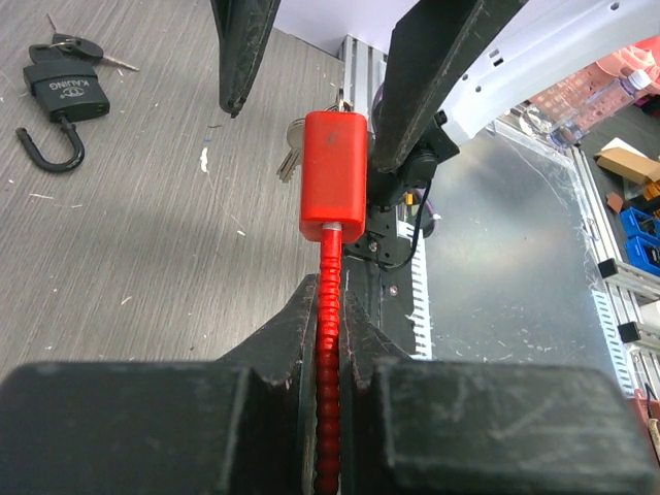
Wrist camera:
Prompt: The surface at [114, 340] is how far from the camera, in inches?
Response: Approx. 12.4 inches

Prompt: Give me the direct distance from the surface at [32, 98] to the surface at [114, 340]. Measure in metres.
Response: Approx. 0.245 metres

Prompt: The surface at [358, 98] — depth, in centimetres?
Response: Approx. 60.2 centimetres

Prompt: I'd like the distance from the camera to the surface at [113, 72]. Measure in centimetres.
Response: Approx. 42.6 centimetres

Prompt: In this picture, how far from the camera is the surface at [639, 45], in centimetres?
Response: Approx. 74.1 centimetres

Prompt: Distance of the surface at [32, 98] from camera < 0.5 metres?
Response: Yes

